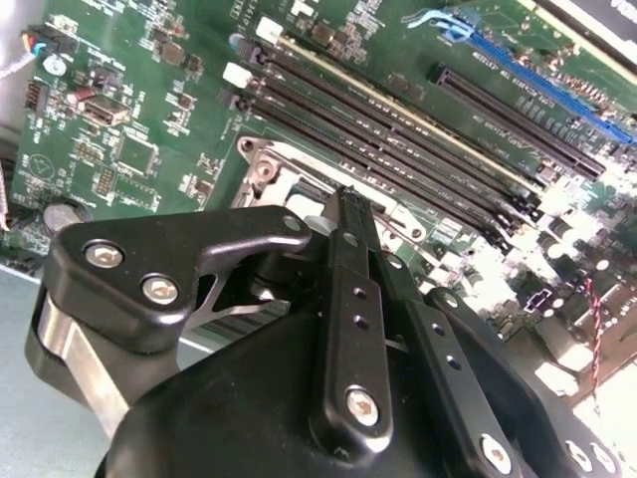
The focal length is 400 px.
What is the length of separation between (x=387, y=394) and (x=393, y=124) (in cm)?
13.0

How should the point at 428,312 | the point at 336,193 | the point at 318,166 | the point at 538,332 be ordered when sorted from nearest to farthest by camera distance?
the point at 428,312 < the point at 336,193 < the point at 318,166 < the point at 538,332

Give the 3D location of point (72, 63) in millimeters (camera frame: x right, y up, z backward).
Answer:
(-106, 75, -168)

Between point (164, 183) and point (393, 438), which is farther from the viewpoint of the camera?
point (164, 183)

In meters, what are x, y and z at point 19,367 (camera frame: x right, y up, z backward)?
(-0.133, -0.059, -0.174)

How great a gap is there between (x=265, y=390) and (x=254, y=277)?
0.154 feet

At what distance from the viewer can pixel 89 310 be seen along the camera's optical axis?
0.069 meters

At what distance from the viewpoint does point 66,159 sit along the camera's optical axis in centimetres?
18.8

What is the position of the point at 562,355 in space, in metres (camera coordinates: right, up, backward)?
(0.129, -0.062, -0.204)

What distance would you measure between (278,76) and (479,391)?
0.139m

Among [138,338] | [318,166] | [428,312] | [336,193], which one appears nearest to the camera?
[138,338]

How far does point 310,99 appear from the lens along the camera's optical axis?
0.171 m

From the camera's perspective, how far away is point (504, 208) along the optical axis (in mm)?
194

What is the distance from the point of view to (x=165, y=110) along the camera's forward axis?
0.580ft

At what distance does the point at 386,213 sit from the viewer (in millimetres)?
195

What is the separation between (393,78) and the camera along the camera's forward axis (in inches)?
6.63

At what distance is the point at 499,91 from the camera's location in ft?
0.559

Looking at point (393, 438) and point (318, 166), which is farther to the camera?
point (318, 166)

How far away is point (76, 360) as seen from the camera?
73mm

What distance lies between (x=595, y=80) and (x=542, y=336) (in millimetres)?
152

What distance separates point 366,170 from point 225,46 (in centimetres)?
8.1

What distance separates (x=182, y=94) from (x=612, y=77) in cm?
15.7

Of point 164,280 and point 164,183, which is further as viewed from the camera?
point 164,183
